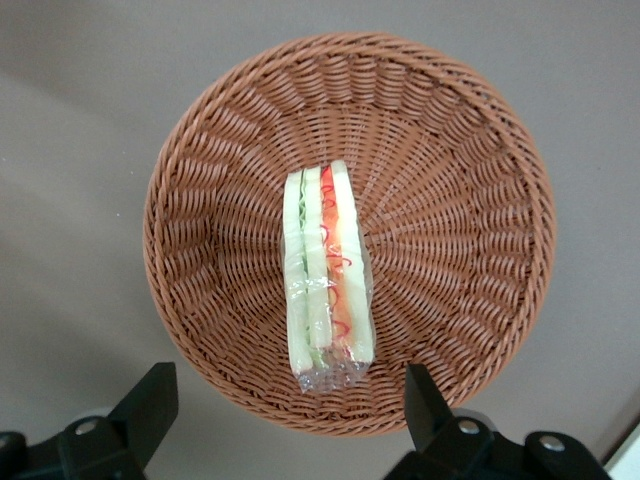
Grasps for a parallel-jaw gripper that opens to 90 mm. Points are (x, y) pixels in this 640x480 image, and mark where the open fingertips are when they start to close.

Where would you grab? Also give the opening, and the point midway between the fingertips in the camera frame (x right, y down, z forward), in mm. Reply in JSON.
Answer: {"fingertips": [[265, 305], [393, 296]], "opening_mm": 78, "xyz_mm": [4, 34, 237]}

